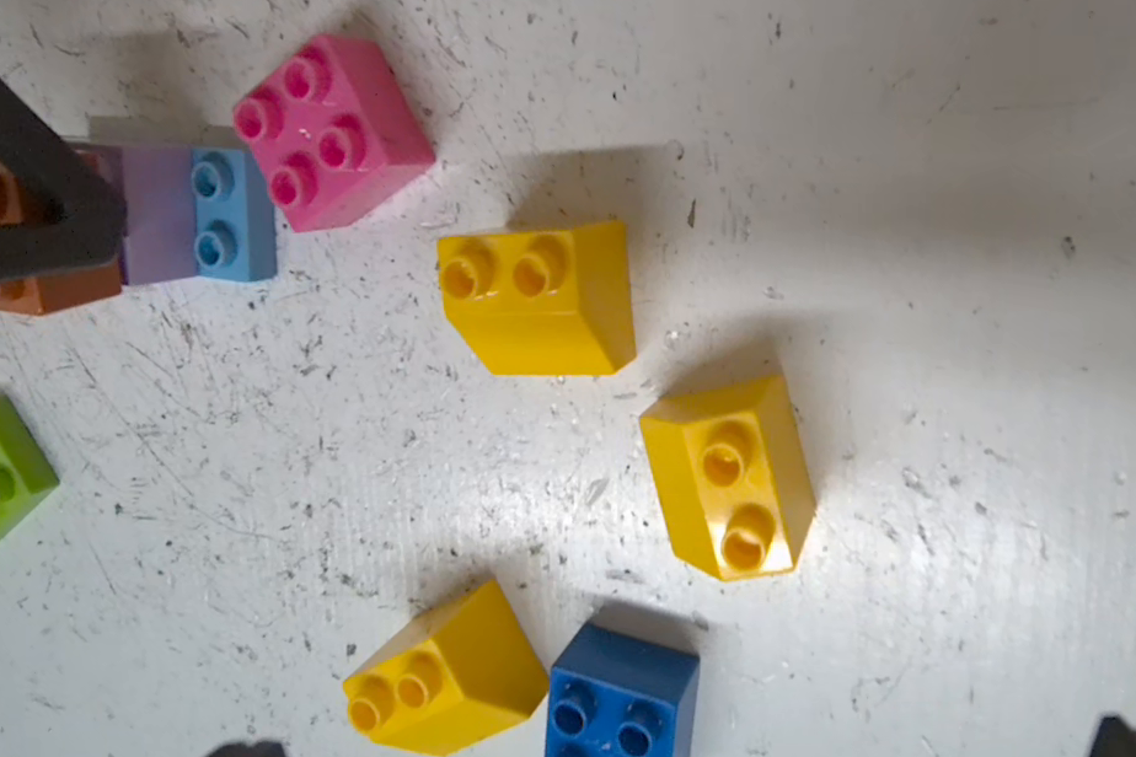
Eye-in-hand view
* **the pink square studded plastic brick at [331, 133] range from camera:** 18.3 centimeters
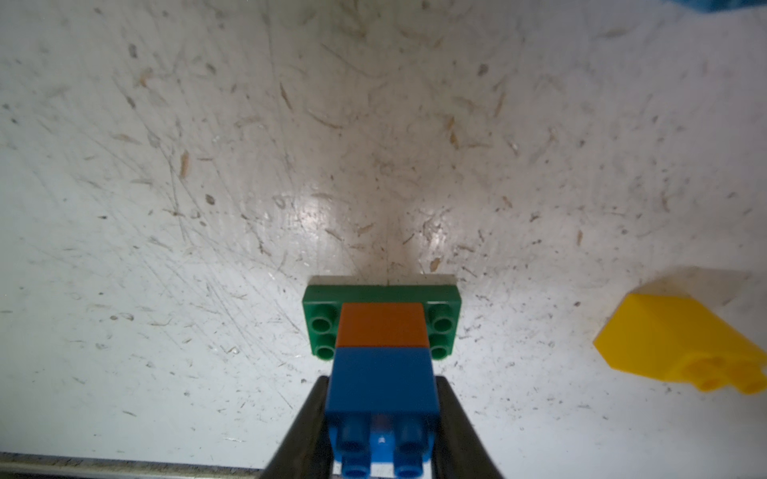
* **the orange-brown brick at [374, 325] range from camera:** 9.3 centimeters
